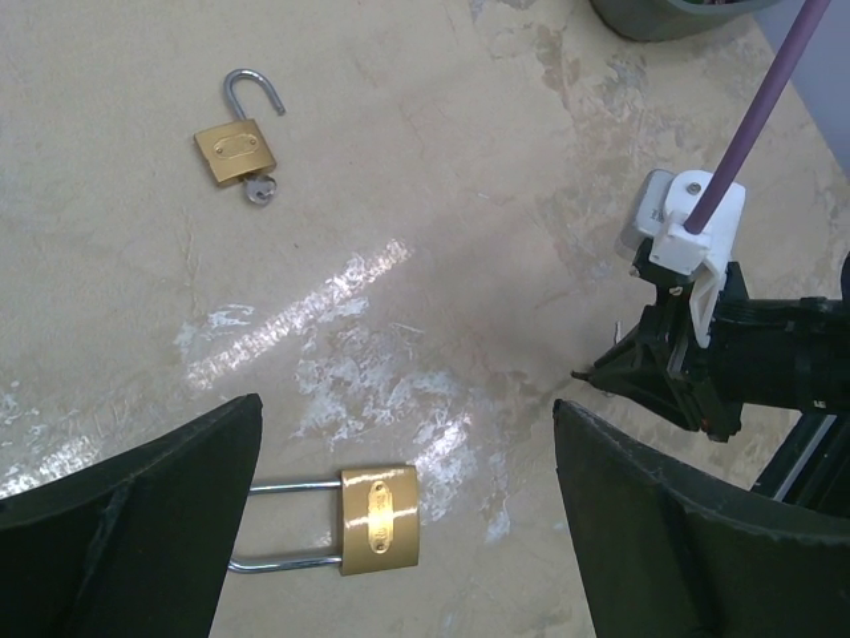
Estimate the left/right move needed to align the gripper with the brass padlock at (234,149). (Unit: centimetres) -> Left 10.6 centimetres
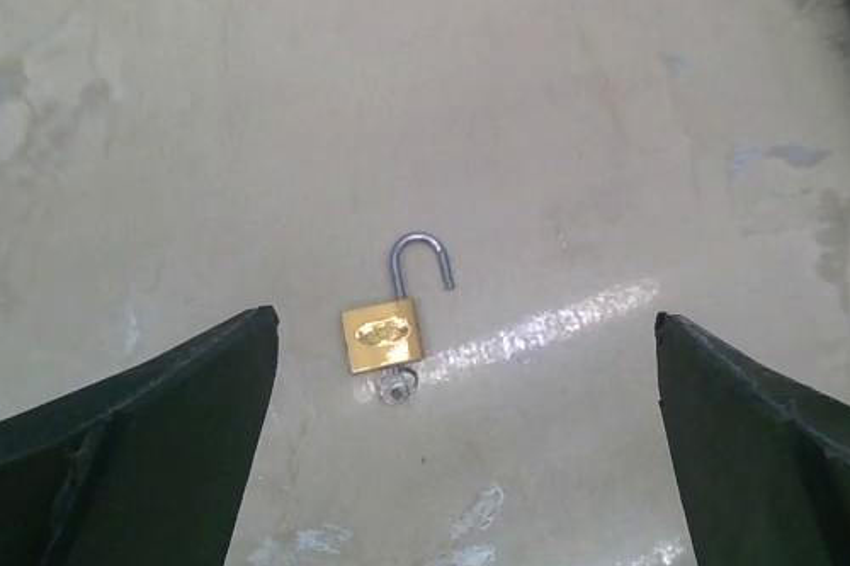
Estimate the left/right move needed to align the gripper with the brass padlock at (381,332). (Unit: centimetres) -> Left 5.0 centimetres
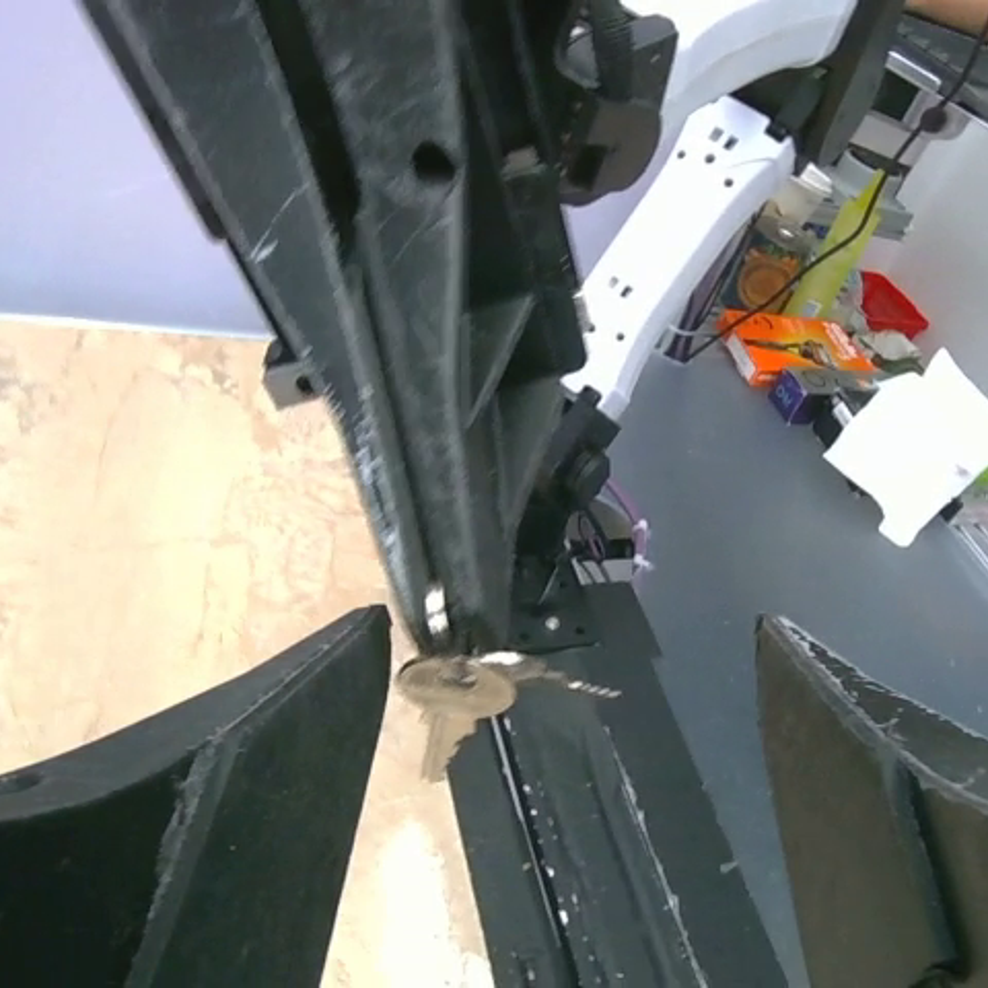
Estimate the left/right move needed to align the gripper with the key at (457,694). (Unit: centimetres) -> Left 1.8 centimetres
